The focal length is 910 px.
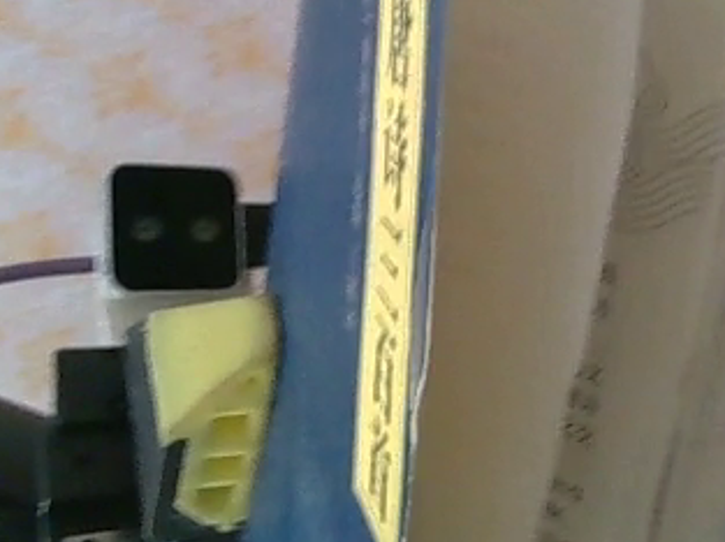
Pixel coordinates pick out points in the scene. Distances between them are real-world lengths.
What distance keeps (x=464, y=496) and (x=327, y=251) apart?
2.01 inches

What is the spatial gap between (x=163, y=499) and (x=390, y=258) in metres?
0.128

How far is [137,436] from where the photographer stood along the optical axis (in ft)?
0.810

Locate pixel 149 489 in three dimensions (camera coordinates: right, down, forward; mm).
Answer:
(-53, 55, 235)

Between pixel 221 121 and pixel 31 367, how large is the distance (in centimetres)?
23.6

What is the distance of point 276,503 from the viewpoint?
212 millimetres

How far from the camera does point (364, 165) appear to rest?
0.480ft

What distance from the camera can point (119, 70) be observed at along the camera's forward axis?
2.417 feet

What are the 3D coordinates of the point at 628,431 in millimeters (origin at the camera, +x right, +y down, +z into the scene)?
(44, 27, 145)

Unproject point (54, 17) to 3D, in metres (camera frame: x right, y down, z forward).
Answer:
(-0.234, -0.195, 0.731)

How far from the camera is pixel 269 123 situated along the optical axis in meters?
0.751

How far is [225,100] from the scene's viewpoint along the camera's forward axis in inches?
29.41

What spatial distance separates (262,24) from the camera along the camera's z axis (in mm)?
754

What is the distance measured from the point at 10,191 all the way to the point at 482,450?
0.644m

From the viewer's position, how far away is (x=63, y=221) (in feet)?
2.378

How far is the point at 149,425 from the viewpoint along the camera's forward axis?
0.232 m

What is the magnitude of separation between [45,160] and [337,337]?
24.31 inches
